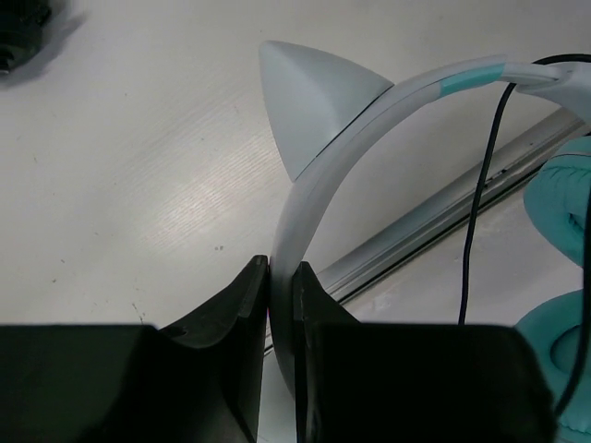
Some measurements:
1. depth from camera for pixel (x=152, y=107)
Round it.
It's about 36 cm away.
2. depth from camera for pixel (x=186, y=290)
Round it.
It's about 39 cm away.
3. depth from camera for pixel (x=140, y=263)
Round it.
It's about 39 cm away.
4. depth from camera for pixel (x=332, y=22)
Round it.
It's about 34 cm away.
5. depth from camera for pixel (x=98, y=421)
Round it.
It's about 3 cm away.
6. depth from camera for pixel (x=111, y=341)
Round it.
It's about 3 cm away.
